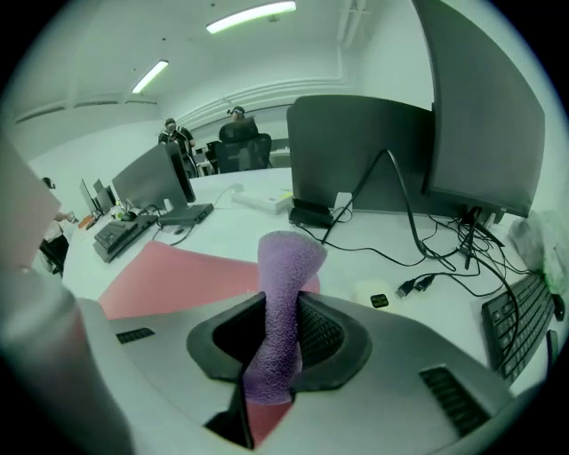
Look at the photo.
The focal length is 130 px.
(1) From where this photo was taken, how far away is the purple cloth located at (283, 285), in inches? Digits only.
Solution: 4
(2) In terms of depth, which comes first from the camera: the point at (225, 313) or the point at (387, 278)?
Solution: point at (225, 313)
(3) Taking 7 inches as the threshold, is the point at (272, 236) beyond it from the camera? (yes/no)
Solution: no
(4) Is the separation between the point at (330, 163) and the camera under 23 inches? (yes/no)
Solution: yes
